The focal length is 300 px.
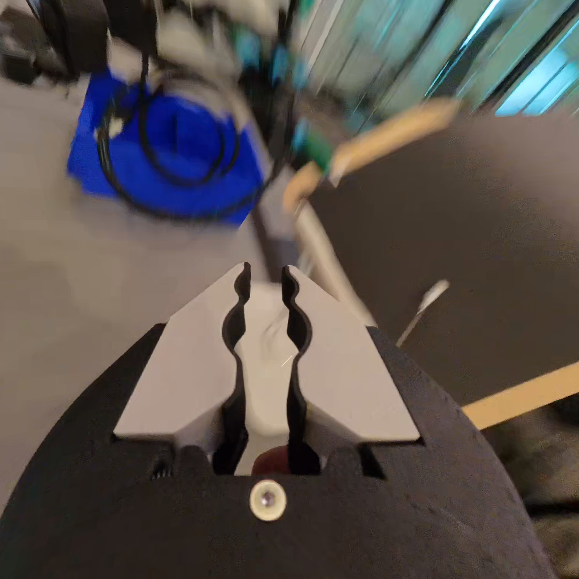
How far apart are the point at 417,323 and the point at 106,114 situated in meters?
0.415

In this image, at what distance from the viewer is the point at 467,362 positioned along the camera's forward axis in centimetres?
27.0

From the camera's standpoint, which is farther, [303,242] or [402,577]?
[303,242]

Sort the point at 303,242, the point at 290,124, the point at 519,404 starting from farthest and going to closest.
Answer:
the point at 303,242, the point at 519,404, the point at 290,124

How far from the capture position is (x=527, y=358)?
10.36 inches

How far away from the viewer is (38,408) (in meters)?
0.259

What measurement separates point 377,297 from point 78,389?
0.319 meters

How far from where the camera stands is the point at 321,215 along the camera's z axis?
0.364m

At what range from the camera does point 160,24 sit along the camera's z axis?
0.759 ft

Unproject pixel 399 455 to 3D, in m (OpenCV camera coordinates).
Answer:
(0.022, 0.034, 0.061)

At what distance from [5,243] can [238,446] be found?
37.0cm

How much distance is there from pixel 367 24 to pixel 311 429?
5933 mm

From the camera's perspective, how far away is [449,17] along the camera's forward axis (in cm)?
467.3

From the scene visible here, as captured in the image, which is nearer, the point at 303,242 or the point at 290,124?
the point at 290,124

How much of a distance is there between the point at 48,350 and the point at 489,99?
6.173 feet

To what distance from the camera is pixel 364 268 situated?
1.058ft

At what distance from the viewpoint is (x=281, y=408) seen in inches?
15.35

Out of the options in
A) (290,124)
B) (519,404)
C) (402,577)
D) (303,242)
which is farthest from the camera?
(303,242)

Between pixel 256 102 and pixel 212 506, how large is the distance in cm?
25.9

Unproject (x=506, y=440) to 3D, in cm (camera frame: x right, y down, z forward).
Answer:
(130.5, 91.7, 188.6)

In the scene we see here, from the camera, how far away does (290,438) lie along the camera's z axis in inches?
14.32

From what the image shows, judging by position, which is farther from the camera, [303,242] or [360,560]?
[303,242]

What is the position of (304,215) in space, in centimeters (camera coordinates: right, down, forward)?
(1.6, -8.7, 35.2)
